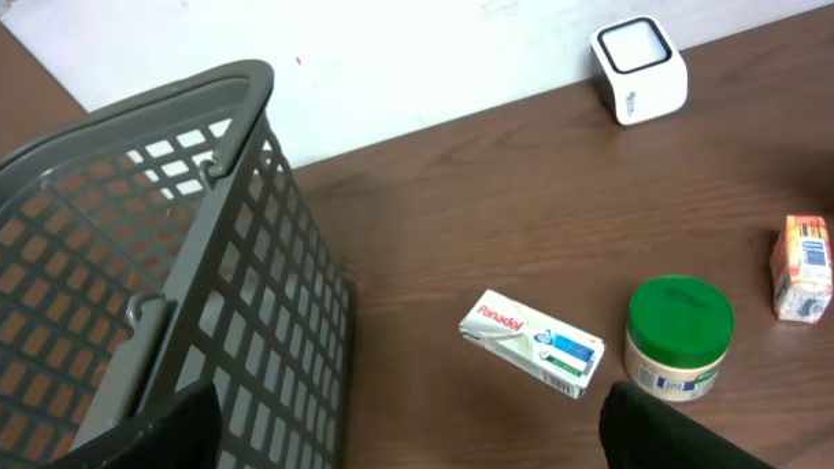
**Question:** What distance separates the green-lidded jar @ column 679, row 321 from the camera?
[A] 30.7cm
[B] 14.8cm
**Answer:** A

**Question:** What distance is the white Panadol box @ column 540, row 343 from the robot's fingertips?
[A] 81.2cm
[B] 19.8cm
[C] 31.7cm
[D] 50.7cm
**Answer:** C

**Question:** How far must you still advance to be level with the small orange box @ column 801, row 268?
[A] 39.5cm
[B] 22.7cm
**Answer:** B

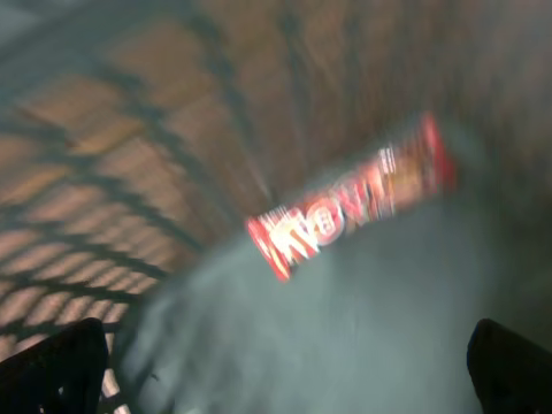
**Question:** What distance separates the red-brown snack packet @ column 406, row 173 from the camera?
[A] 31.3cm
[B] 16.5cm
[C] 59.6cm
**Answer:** A

